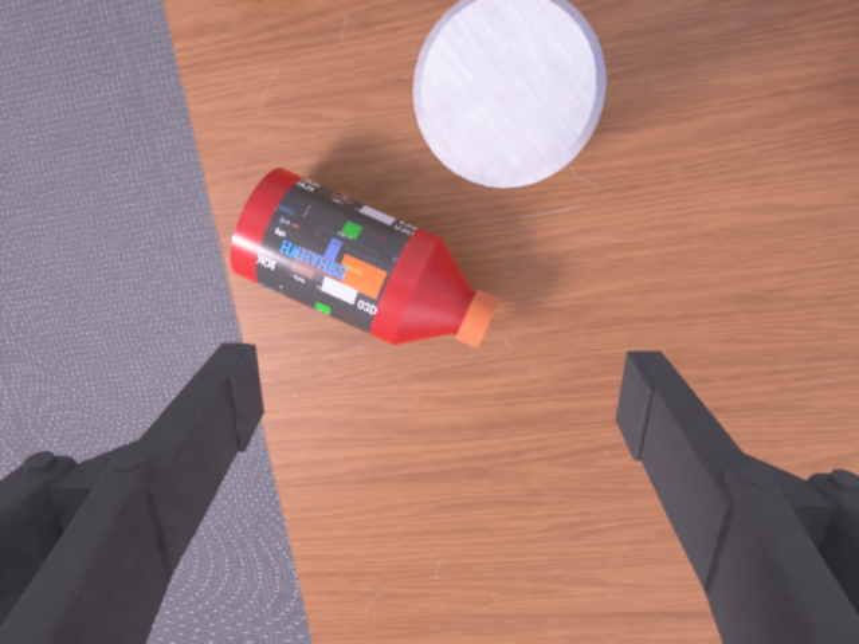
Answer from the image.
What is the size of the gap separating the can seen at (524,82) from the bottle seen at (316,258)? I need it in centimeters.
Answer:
3.8 cm
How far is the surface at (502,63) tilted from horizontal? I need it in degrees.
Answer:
0°
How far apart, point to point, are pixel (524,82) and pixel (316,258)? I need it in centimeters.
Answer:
13.4 cm
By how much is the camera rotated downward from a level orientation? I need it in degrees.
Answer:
73°
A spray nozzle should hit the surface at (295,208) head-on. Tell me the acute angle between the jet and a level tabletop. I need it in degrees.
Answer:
50°
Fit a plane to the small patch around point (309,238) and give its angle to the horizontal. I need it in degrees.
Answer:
19°
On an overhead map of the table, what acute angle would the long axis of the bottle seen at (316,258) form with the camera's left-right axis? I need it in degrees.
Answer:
23°
